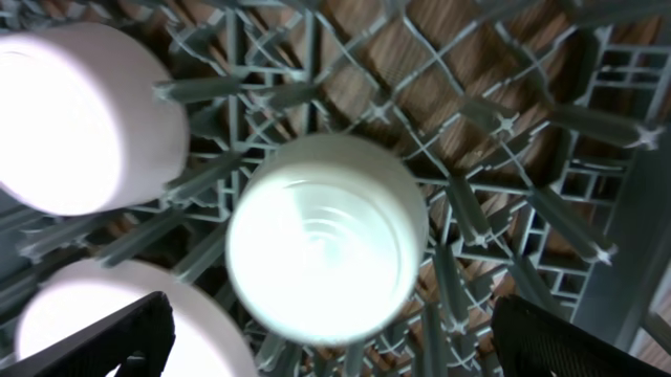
What is the depth value of point (567, 72)? 17.4 centimeters
Give the depth of point (584, 52) relative to the camera. 16.9 centimeters
If I'm looking through this camera, how far away is point (535, 151)? 19.0 centimeters
depth from camera for point (585, 20) 16.0 centimeters
Find the distance between point (545, 178) and the camera. 19.3 centimeters
Length of the straight line joining point (527, 329) and point (585, 20)? 15.8 centimeters
